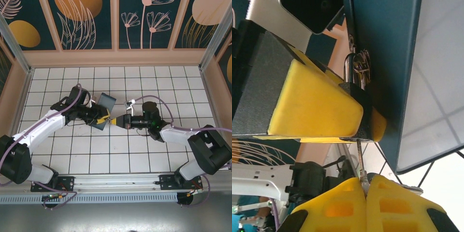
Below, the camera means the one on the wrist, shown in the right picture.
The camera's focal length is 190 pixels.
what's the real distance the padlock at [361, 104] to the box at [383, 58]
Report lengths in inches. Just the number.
1.0
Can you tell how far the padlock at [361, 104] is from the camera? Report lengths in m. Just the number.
0.099
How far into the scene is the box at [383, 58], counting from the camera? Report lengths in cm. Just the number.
9.2
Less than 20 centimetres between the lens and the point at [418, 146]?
yes
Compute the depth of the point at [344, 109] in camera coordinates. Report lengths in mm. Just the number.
88
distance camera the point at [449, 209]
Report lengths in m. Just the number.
0.213
